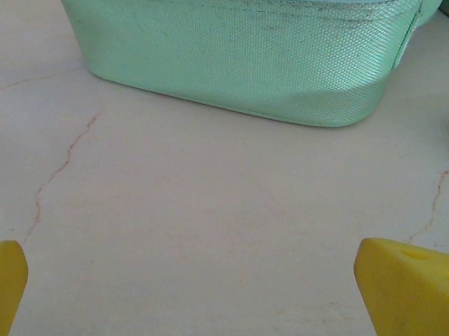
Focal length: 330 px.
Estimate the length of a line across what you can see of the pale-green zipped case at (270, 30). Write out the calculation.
Actual size ~ 20.1 cm
Opposite edges: (74, 30), (414, 30)
Size in pixels = 414 - 74 = 340 px
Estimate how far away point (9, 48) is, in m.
0.30
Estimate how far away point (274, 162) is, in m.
0.19
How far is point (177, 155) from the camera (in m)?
0.20
